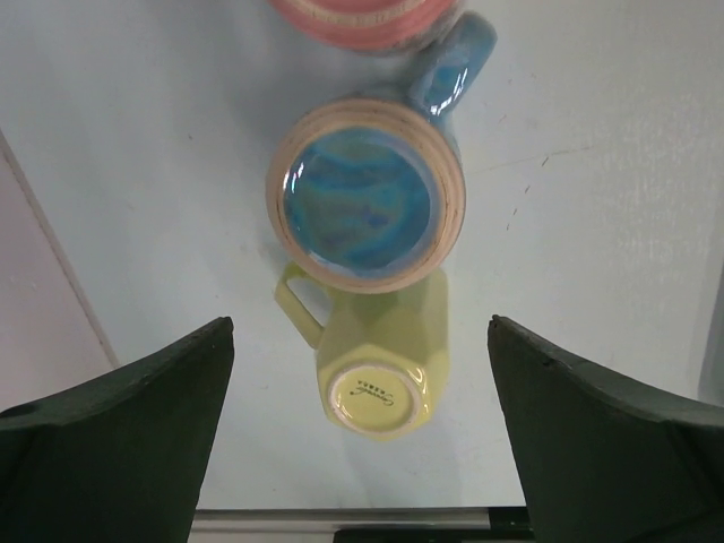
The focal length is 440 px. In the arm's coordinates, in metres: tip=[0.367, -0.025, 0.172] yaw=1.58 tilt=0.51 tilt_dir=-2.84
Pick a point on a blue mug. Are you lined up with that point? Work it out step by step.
Blue mug: pixel (365, 183)
Going straight down, the gripper lands at: (378, 274)
Offset right in the picture: about -0.006 m
Offset up in the picture: about 0.040 m
Picture right, in the arm's axes = (cos(yaw), sin(yaw)) = (cos(1.58), sin(1.58)) = (-0.009, 1.000)
Picture up, in the arm's axes = (-sin(yaw), cos(yaw)) = (-1.000, -0.009)
Move = offset right * picture right + offset up * picture up = -0.006 * (-0.009, 1.000) + 0.040 * (-1.000, -0.009) = (-0.040, -0.006) m
Goal = tip + move = (0.367, -0.025) + (-0.040, -0.006) = (0.327, -0.031) m
Length of the move = sqrt((-0.040)^2 + (-0.006)^2) = 0.040 m
Lined up (within 0.02 m)? 0.040 >= 0.02, so no
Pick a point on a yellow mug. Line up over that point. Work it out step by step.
Yellow mug: pixel (382, 359)
Going straight down, the gripper lands at: (378, 274)
Offset right in the picture: about 0.001 m
Offset up in the picture: about -0.047 m
Picture right, in the arm's axes = (cos(yaw), sin(yaw)) = (cos(1.58), sin(1.58)) = (-0.009, 1.000)
Picture up, in the arm's axes = (-sin(yaw), cos(yaw)) = (-1.000, -0.009)
Move = offset right * picture right + offset up * picture up = 0.001 * (-0.009, 1.000) + (-0.047) * (-1.000, -0.009) = (0.047, 0.001) m
Goal = tip + move = (0.367, -0.025) + (0.047, 0.001) = (0.414, -0.024) m
Length of the move = sqrt(0.047^2 + 0.001^2) = 0.047 m
Lined up to begin with (within 0.02 m)? 0.047 >= 0.02, so no
